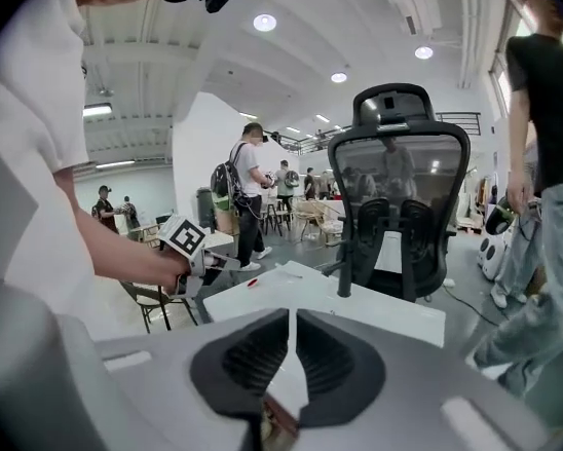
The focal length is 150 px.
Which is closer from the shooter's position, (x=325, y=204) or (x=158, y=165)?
(x=325, y=204)

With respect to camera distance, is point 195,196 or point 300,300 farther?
point 195,196

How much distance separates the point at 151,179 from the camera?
3853 mm

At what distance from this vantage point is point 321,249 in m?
2.133

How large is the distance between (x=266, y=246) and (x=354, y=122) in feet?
7.164

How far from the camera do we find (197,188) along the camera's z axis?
291.9 centimetres

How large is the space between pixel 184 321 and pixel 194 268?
1527mm

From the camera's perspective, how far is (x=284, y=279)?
1.864 feet

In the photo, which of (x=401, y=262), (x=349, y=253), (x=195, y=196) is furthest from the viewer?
(x=195, y=196)

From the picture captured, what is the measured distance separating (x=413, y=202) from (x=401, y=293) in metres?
0.349

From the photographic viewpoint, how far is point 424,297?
0.439 meters

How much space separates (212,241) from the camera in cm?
121.4

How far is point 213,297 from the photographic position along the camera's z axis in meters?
0.475

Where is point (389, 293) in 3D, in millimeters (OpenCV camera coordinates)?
(427, 266, 498)

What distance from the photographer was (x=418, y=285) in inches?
17.35

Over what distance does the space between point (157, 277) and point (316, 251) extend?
1989mm

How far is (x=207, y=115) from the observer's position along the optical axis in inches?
114.45

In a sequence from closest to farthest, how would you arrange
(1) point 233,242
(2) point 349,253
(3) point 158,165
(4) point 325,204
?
(2) point 349,253, (1) point 233,242, (4) point 325,204, (3) point 158,165

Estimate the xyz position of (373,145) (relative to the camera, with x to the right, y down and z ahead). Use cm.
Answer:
(31.7, -28.7, 46.1)

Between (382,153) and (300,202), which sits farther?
(300,202)

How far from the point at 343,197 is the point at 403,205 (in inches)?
9.61

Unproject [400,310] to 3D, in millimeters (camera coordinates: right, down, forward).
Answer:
(324, 233, 321)

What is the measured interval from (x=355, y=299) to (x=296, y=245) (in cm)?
201.4
